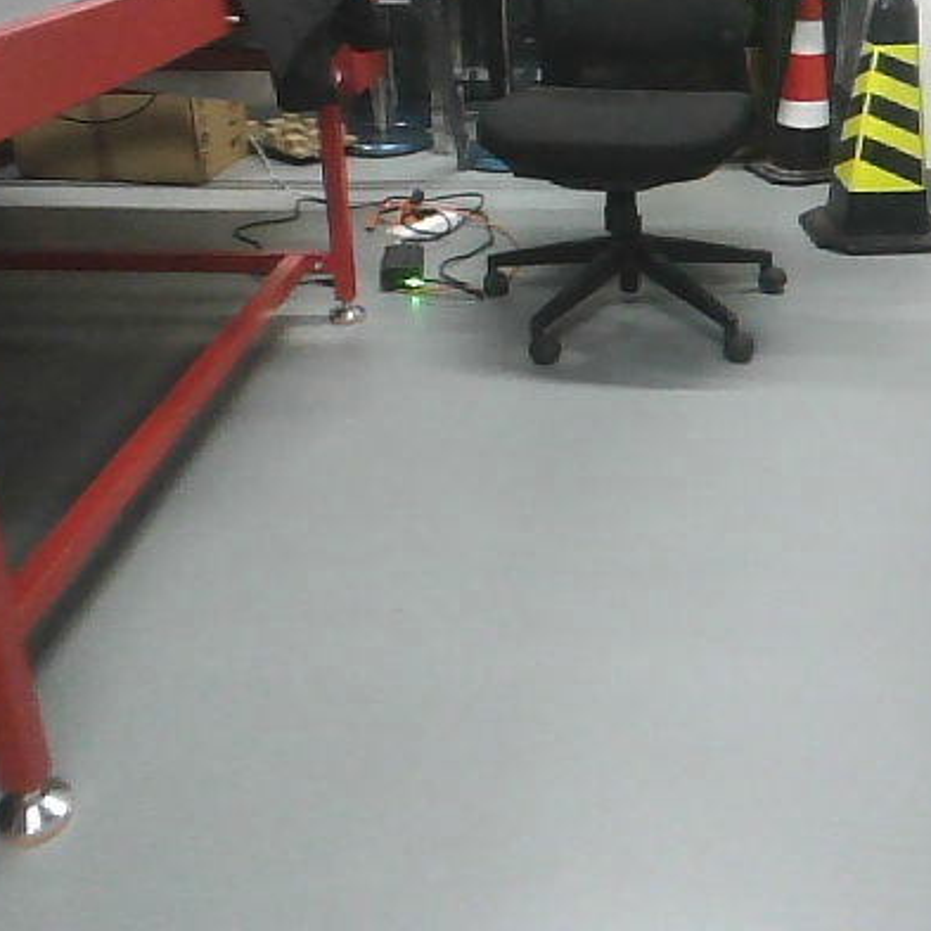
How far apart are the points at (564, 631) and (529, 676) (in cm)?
9.8
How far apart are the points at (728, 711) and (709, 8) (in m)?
1.53
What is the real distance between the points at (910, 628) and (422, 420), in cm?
92.4
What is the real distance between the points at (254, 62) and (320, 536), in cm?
105.6
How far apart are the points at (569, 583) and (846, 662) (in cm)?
38.8
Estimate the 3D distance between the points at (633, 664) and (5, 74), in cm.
96.8
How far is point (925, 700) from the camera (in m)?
1.38
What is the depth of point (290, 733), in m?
1.35
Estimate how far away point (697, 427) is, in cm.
202.2
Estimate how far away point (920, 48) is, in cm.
283.2
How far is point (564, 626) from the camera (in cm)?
153.9
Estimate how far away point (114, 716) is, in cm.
137.9
